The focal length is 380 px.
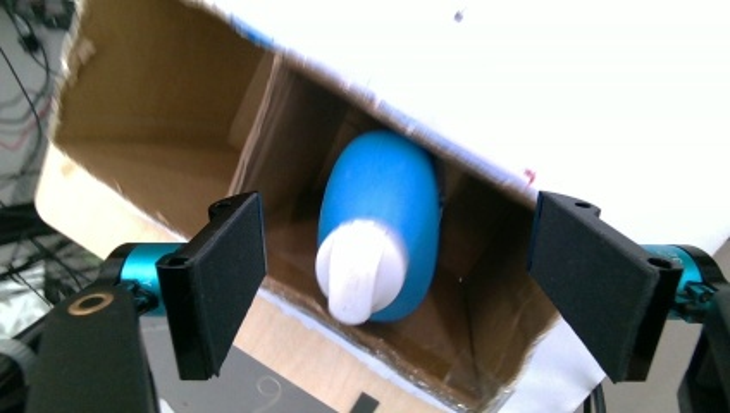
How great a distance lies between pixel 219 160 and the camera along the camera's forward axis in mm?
292

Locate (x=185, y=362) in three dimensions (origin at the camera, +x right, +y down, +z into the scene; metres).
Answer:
(-0.035, 0.030, 0.073)

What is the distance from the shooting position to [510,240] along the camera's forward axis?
0.279m

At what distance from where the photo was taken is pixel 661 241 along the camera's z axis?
288 millimetres

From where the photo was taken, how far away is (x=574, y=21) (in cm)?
27.1

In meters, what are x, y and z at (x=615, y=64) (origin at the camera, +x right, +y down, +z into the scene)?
(0.183, -0.104, 0.271)

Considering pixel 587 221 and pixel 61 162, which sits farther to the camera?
pixel 61 162

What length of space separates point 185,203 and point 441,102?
0.205 metres

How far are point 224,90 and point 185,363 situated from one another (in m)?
0.270

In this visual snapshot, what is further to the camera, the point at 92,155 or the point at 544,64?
the point at 544,64

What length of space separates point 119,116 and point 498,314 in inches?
9.93

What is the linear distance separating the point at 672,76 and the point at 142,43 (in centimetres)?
34.9

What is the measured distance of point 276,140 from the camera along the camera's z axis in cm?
20.1

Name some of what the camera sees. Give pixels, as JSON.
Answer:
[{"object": "bottle", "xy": [379, 197]}]

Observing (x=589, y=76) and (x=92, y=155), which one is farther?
(x=589, y=76)

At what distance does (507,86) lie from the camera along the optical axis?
0.289 metres

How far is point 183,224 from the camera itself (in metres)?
0.189

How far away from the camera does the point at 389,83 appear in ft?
1.009
